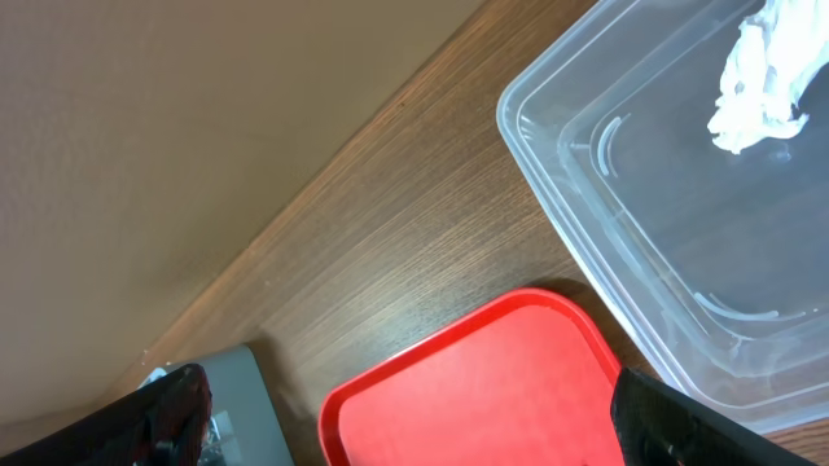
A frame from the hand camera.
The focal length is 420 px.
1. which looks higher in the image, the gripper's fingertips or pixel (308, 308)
Pixel (308, 308).
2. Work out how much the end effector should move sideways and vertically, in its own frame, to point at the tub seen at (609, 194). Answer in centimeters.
13.2 cm to the right; 2.3 cm down.
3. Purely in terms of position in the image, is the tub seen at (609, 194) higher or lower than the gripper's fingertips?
Higher.
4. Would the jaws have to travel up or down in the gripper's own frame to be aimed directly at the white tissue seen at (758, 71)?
Up.
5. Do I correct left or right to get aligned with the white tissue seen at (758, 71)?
Right.
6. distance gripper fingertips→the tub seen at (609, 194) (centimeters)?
23.6 cm.
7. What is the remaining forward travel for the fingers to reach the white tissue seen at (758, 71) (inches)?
6.1 in.
